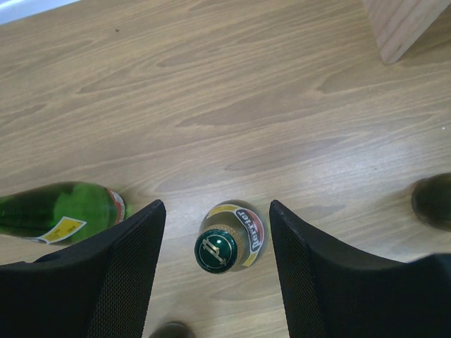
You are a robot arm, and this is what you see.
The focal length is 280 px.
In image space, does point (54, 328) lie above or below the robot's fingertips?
Point (54, 328) appears below the robot's fingertips in the image.

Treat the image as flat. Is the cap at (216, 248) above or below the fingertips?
The cap at (216, 248) appears below the fingertips in the image.

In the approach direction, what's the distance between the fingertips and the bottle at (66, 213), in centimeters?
About 4.9 centimeters along the axis.

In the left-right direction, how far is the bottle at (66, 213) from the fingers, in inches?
My estimate is 5.4 inches left.

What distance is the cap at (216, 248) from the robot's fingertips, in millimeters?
I'd put it at 25 millimeters.

